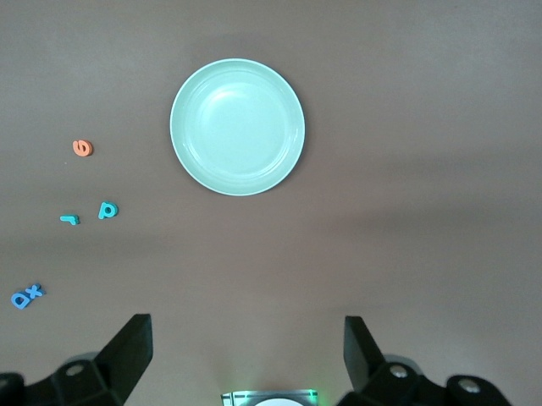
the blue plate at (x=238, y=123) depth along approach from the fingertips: 14.0 inches.
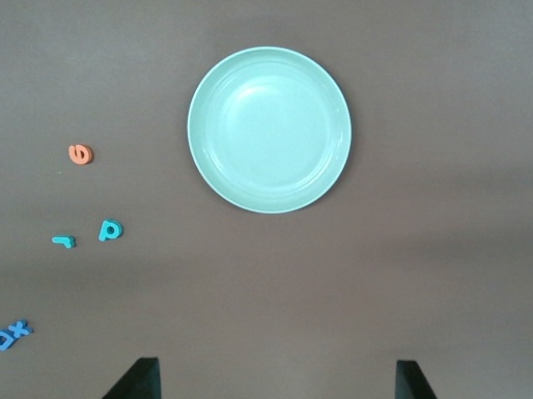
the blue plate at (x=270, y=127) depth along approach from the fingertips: 14.1 inches.
